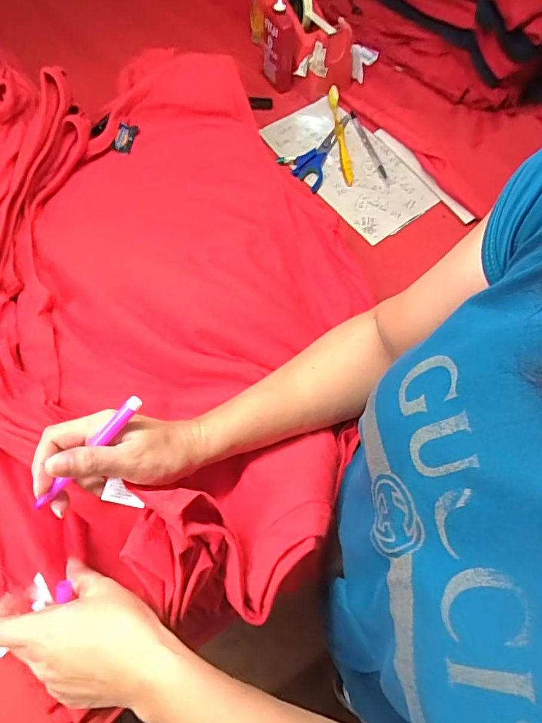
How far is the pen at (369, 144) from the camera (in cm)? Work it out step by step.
Edges: (351, 112), (386, 181)
True size parallel to the image plane ≈ 11.6 cm
Size in pixels = √((386 - 351)² + (181 - 112)²) = 77 px
Focal length ≈ 450 px
Distance from the camera = focal length × true size / size in pixels = 450 × 11.6 / 77 = 67.8 cm
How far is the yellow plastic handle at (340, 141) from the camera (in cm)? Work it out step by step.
Edges: (331, 86), (349, 186)
True size parallel to the image plane ≈ 15.2 cm
Size in pixels = √((349 - 331)² + (186 - 86)²) = 102 px
Distance from the camera = focal length × true size / size in pixels = 450 × 15.2 / 102 = 67.1 cm
